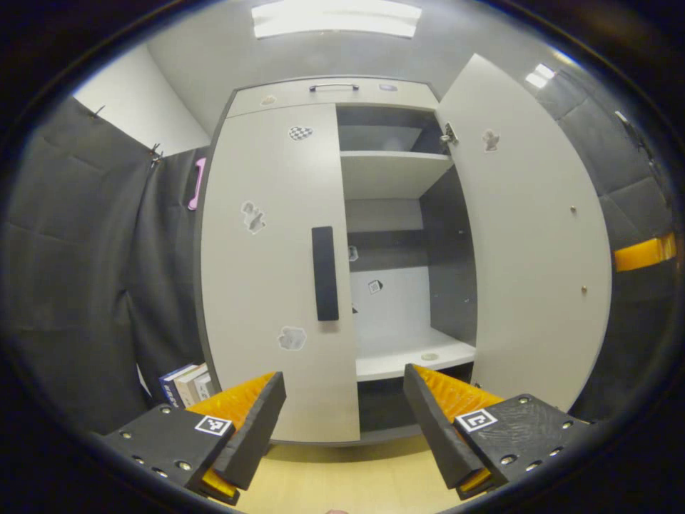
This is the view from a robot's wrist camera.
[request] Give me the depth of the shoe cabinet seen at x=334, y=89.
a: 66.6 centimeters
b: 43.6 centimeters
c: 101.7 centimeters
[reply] b: 43.6 centimeters
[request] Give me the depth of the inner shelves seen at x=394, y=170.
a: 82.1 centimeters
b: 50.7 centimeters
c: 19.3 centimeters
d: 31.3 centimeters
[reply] b: 50.7 centimeters
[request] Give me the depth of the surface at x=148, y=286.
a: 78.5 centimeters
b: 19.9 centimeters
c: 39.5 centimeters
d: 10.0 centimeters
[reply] a: 78.5 centimeters
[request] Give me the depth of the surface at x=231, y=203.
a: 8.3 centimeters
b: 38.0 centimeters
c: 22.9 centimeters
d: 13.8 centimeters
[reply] b: 38.0 centimeters
